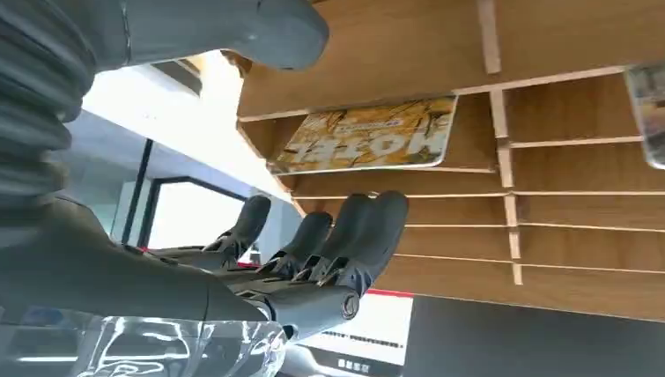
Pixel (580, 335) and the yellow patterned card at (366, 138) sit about 21.5 centimetres from each other.
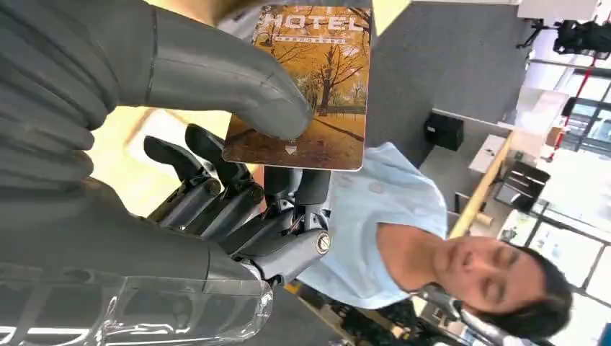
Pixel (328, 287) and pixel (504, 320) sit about 36.8 centimetres from each other.
